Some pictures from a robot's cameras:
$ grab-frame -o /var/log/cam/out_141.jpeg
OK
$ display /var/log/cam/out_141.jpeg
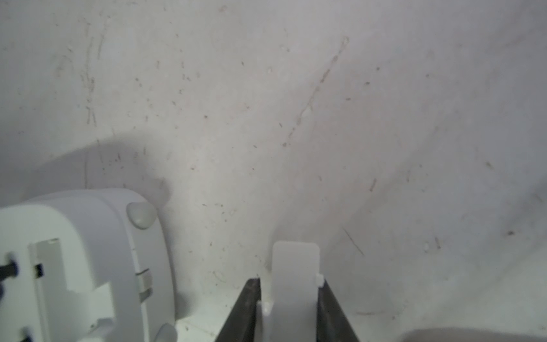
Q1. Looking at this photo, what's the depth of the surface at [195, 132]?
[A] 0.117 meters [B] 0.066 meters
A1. A

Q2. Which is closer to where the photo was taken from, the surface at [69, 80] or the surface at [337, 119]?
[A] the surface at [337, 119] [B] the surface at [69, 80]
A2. A

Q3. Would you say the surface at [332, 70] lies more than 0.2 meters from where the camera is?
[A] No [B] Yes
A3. A

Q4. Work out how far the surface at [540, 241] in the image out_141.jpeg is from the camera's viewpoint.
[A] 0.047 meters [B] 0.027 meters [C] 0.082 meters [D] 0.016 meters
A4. C

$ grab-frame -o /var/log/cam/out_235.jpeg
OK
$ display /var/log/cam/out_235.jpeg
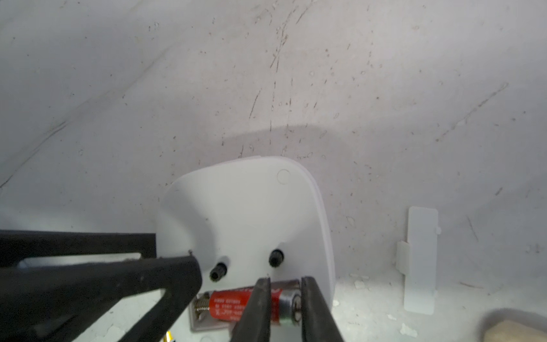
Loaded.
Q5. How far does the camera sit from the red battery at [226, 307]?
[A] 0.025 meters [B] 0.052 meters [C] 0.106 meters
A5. C

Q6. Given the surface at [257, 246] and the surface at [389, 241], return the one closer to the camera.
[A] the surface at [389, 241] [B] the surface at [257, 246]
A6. B

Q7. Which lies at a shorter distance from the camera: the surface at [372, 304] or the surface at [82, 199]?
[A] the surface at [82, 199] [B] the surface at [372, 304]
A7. B

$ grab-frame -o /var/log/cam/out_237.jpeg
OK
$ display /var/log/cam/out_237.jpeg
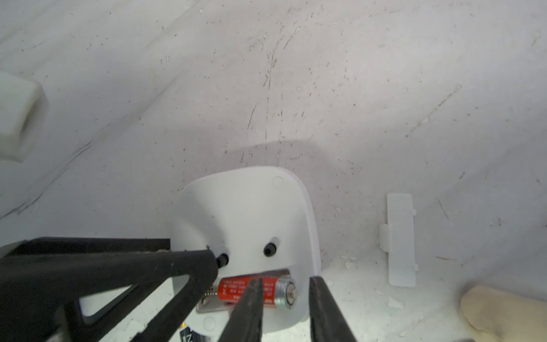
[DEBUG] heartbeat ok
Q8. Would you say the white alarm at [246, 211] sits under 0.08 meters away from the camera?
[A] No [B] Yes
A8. A

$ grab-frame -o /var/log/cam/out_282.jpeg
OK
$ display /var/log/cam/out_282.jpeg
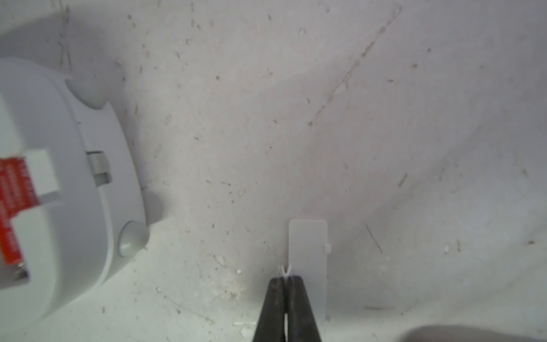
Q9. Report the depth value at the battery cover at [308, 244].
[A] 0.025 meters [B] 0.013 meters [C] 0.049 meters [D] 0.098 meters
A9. D

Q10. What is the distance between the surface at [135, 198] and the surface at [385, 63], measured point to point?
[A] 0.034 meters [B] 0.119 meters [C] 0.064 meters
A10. B

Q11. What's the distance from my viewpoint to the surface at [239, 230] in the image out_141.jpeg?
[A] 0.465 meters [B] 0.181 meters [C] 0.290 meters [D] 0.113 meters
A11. D

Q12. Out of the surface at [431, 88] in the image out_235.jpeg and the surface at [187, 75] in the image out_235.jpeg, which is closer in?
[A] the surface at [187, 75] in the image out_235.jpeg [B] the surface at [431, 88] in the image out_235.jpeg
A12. B

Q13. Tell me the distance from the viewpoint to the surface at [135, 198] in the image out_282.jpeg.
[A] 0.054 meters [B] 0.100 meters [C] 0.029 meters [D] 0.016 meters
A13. B

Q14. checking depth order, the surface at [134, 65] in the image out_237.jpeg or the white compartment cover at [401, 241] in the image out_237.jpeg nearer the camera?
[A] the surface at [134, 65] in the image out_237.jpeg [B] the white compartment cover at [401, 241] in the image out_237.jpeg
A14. B

